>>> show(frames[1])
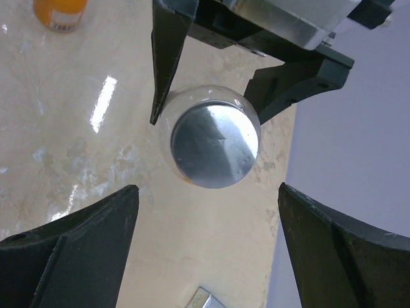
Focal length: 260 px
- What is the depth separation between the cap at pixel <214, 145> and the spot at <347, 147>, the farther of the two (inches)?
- 18.2 inches
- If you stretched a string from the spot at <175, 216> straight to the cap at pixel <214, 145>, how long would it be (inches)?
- 14.7 inches
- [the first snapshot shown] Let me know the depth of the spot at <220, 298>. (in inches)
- 21.3 inches
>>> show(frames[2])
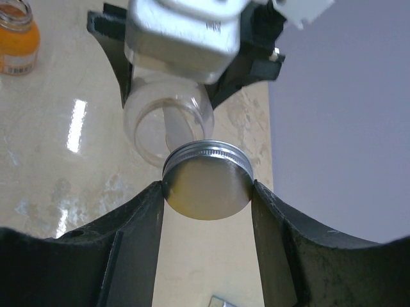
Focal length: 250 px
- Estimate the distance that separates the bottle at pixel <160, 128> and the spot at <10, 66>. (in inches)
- 12.6 inches
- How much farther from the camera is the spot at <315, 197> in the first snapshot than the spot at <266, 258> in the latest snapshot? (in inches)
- 20.6 inches
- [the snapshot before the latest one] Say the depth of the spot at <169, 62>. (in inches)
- 6.8 inches
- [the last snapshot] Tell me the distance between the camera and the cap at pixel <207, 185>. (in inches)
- 5.6 inches
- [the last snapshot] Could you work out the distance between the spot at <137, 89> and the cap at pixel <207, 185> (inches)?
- 4.1 inches
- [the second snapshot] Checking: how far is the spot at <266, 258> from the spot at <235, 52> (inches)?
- 3.4 inches
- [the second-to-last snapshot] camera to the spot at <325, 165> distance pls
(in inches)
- 25.3 inches
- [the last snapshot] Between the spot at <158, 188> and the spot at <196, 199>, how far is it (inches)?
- 1.1 inches
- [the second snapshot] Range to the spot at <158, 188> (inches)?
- 5.2 inches
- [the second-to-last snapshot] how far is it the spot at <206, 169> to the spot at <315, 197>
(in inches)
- 21.9 inches
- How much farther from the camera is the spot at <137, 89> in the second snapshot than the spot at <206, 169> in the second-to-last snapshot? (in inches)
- 1.5 inches
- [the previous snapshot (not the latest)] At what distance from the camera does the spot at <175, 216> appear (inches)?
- 19.7 inches
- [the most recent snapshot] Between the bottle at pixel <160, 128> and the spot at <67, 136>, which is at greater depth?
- The spot at <67, 136>
